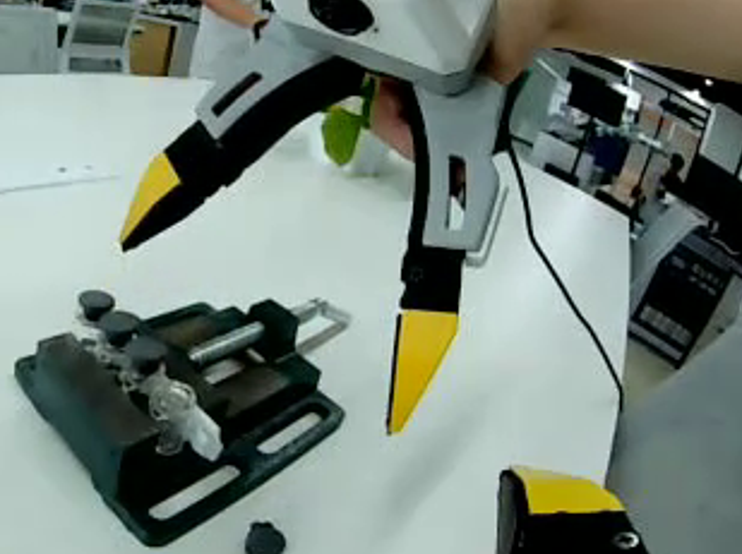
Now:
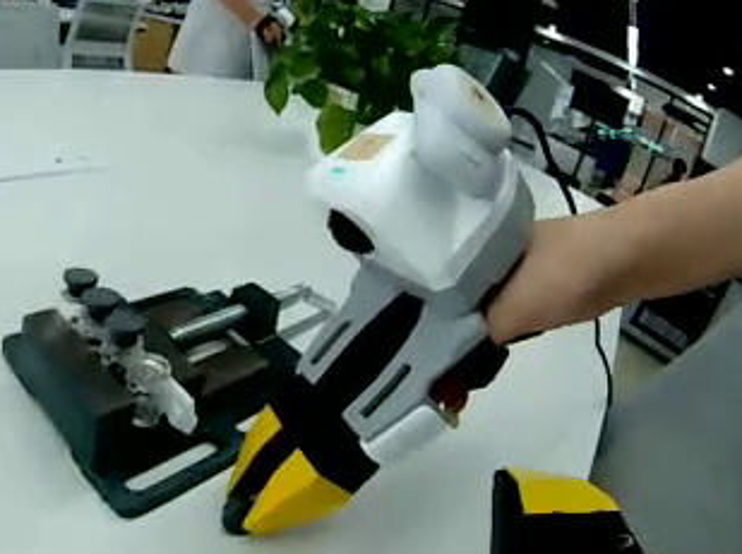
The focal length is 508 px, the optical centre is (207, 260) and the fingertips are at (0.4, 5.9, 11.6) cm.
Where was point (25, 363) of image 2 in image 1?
[40, 388]
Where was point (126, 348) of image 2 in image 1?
[147, 376]
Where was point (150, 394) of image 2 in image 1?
[172, 421]
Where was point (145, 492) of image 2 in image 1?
[169, 520]
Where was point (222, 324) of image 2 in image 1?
[240, 344]
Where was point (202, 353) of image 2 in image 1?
[221, 374]
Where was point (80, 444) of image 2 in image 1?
[101, 473]
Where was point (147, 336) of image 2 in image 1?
[168, 363]
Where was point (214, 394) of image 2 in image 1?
[237, 417]
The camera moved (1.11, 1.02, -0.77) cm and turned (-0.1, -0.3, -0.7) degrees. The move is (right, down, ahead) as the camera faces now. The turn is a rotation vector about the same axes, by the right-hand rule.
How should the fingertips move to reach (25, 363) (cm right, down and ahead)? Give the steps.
Match in image 1: (40, 388)
Lens distortion: too large to triangulate
Depth: about 25.6 cm
Right of the camera: about -9.7 cm
Down from the camera: about 5.5 cm
From the fingertips = (right, down, depth) - fingertips = (-9.7, 5.5, 25.6) - (0.4, 5.9, 11.6) = (-10.1, -0.4, 14.0) cm
Is that point where the fingertips would close? no
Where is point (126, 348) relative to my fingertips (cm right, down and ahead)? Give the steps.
Match in image 1: (147, 376)
Lens distortion: small
Corrected for the turn = (147, 376) rotated by (0.1, 0.3, 0.7) degrees = (148, 374)
Shift in y = 374 - 348 = 26 px
Pixels from centre = 374 - 260 = 114 px
Depth = (focal length * move down - pixels from centre * move ahead) / shift = (508 * 1.02 - 114 * (-0.77)) / 26 = (518.16 - (-87.78)) / 26 = 605.94 / 26 = 23.3 cm
Right of the camera: about -3.8 cm
Down from the camera: about 4.2 cm
From the fingertips = (right, down, depth) - fingertips = (-3.8, 4.2, 23.3) - (0.4, 5.9, 11.6) = (-4.2, -1.7, 11.7) cm
Is that point where the fingertips would close? no
